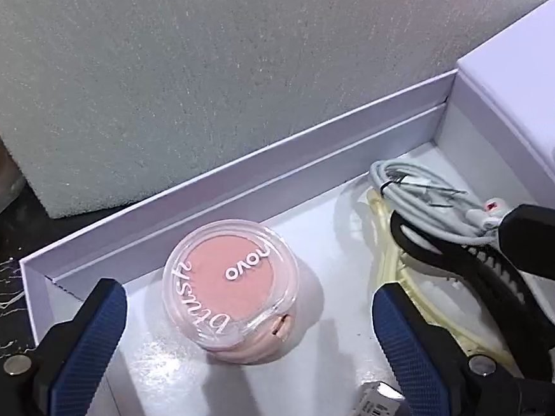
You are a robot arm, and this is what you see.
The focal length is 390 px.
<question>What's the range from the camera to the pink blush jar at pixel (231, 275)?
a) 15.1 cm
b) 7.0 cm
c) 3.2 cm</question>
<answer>a</answer>
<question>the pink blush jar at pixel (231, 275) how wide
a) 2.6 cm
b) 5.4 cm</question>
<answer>b</answer>
